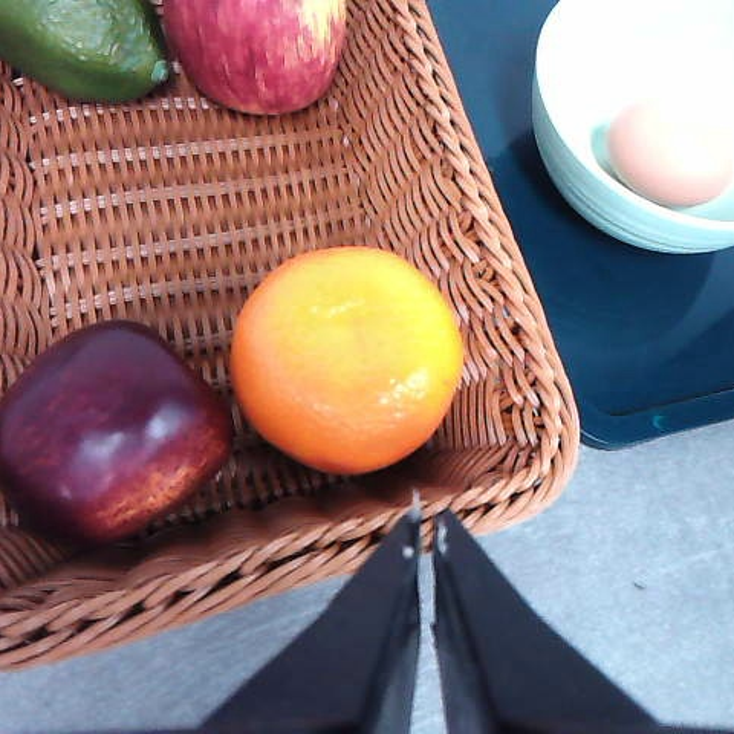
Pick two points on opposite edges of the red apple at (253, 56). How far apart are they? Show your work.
Physical size ≈ 6.2 cm
Opposite edges: (178, 56), (338, 56)
Size in the image = 338 − 178 = 160 px
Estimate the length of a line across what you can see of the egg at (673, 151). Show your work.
Physical size ≈ 6.2 cm
Opposite edges: (607, 151), (733, 151)
Size in the image = 733 − 607 = 126 px
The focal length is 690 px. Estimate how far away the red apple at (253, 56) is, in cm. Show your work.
Depth = focal length × physical size / size in the image = 690 × 6.2 / 160 = 26.7 cm
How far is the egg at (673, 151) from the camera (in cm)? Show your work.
Depth = focal length × physical size / size in the image = 690 × 6.2 / 126 = 34.0 cm
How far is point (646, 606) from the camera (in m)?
0.273
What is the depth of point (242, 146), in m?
0.302
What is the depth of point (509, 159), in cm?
33.9
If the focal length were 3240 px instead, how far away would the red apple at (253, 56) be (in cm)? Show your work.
Depth = focal length × physical size / size in the image = 3240 × 6.2 / 160 = 125.5 cm
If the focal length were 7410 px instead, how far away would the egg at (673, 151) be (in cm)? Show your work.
Depth = focal length × physical size / size in the image = 7410 × 6.2 / 126 = 364.6 cm
